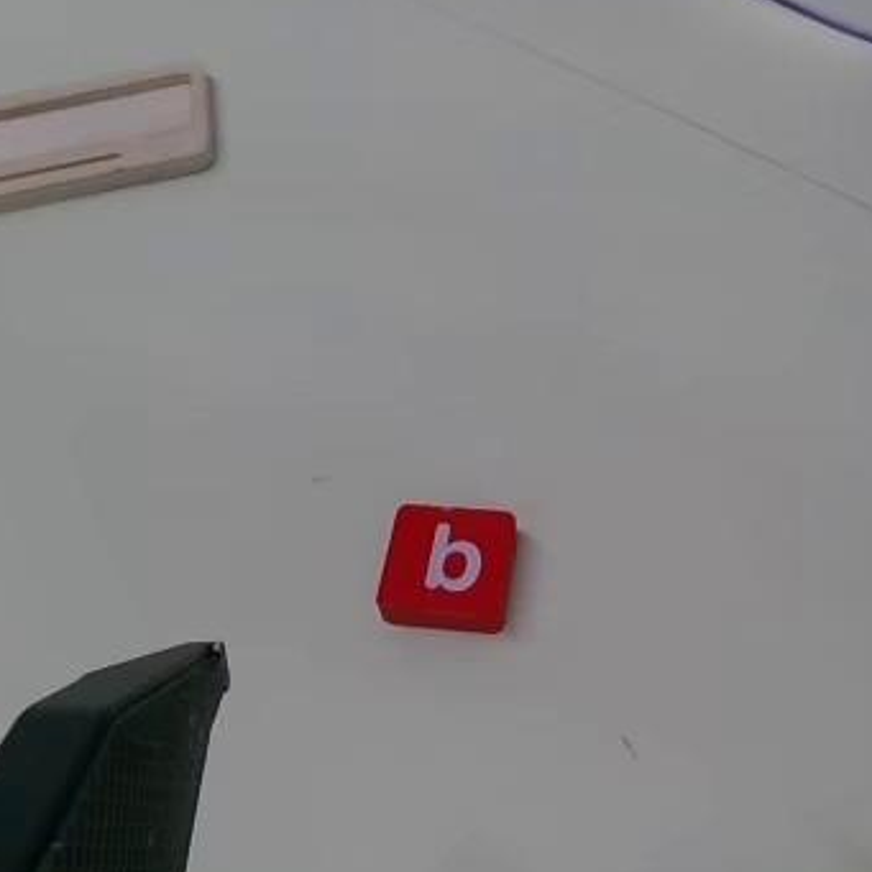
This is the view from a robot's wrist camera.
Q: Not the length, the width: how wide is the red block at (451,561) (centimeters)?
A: That'd be about 3.1cm.
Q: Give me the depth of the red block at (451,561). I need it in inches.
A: 10.1in.
